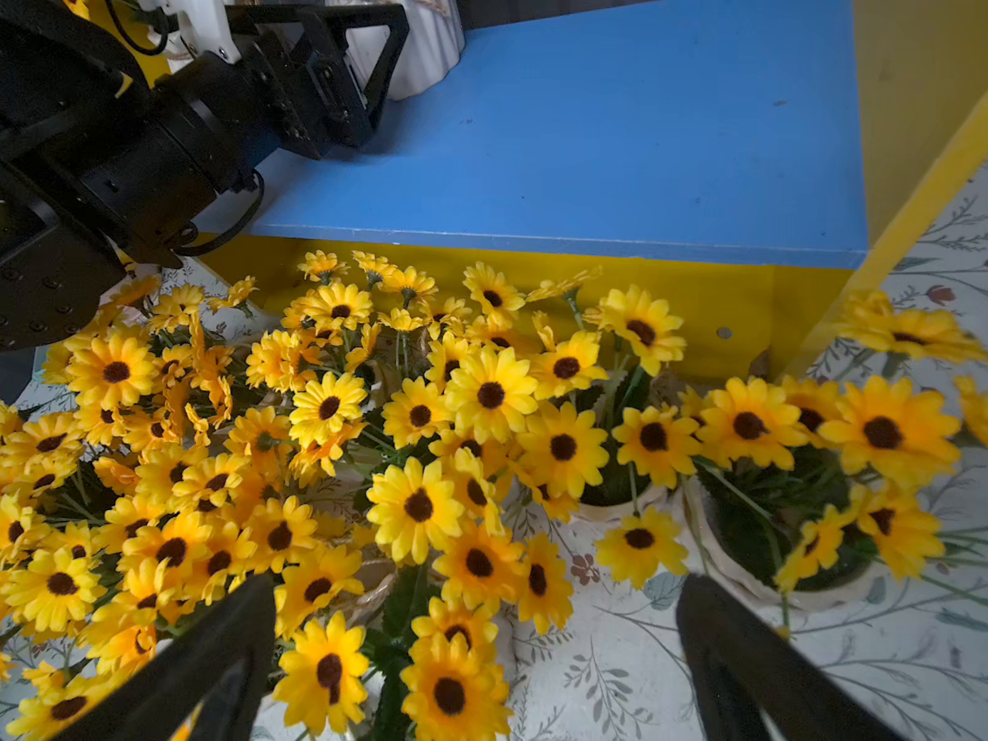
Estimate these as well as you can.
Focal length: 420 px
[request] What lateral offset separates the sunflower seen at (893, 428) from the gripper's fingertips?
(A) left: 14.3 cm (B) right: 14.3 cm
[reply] (B) right: 14.3 cm
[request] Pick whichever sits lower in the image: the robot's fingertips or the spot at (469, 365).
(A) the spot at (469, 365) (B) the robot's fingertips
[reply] (B) the robot's fingertips
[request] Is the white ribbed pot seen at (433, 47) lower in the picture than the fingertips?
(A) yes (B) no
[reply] (B) no
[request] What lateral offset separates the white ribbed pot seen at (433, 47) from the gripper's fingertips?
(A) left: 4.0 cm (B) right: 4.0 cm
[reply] (A) left: 4.0 cm
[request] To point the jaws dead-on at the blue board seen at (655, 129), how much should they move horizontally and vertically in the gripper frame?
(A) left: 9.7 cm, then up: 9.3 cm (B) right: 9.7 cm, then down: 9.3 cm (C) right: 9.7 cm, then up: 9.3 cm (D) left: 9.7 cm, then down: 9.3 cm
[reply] (C) right: 9.7 cm, then up: 9.3 cm
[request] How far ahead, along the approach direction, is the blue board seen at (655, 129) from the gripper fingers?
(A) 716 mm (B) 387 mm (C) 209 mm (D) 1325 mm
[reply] (C) 209 mm
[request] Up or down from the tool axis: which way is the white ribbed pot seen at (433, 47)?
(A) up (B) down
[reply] (A) up
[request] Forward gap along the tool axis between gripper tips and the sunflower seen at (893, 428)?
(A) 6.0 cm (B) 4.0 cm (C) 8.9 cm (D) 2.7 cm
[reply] (A) 6.0 cm
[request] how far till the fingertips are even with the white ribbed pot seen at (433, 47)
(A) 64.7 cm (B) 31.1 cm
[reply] (B) 31.1 cm
